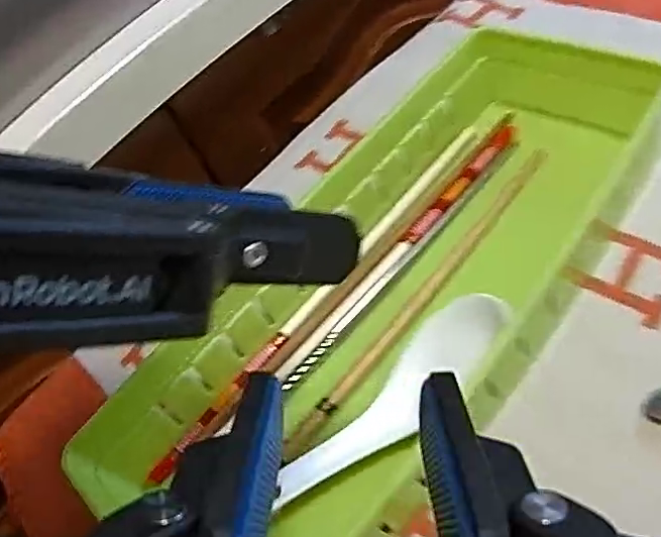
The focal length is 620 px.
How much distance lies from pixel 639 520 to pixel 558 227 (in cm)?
13.9

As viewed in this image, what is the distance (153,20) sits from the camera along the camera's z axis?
367 millimetres

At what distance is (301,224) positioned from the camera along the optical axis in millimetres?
147

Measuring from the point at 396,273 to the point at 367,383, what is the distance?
57 mm

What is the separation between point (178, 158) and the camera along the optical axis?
409 millimetres

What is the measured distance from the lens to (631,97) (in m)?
0.270

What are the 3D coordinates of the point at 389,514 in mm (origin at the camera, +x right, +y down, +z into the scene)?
(18, 80, 189)

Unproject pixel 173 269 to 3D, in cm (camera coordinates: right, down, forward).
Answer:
(-2.4, 0.0, 9.3)

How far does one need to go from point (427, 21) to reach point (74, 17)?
314mm

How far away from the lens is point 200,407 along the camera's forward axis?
267 millimetres

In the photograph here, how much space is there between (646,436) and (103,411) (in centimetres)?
21.2

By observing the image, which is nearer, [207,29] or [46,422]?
[46,422]

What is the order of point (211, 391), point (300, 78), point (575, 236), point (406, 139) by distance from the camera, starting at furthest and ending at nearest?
point (300, 78) > point (406, 139) > point (211, 391) > point (575, 236)

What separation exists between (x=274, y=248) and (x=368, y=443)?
11.5cm

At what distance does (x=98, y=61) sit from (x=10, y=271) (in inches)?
13.04

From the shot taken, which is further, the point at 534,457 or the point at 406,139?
the point at 406,139

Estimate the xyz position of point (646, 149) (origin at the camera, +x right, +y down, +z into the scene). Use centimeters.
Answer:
(14.0, -5.1, 24.5)

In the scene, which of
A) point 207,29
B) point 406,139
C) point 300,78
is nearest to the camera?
point 406,139

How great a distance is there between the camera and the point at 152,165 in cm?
39.9

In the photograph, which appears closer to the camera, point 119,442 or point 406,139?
point 119,442

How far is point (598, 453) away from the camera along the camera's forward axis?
202 millimetres

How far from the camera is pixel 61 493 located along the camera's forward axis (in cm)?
26.9

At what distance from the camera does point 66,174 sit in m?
0.110
